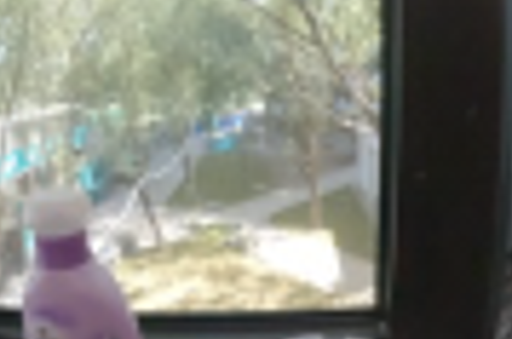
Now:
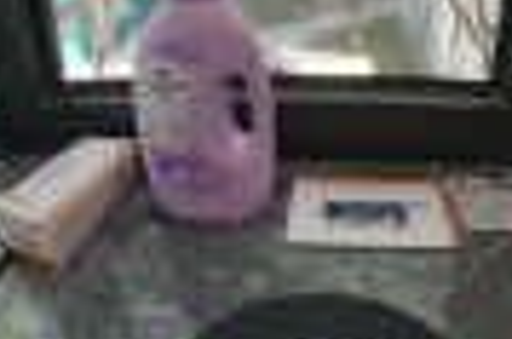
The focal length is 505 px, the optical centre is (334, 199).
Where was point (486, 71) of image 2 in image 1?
[373, 295]
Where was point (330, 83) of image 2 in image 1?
[216, 321]
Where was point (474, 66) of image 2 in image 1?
[358, 292]
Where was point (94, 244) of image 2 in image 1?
out of view
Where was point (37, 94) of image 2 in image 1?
out of view
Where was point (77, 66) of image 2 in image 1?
out of view
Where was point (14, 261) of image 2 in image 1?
out of view
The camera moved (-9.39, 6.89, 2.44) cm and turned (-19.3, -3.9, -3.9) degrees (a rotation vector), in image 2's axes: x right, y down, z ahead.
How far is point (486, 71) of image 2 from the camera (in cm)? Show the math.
Match in image 1: (373, 295)
Lens distortion: too large to triangulate
Depth ≈ 55.0 cm
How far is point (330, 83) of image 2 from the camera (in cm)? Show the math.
Match in image 1: (216, 321)
Lens distortion: too large to triangulate
Depth ≈ 54.6 cm
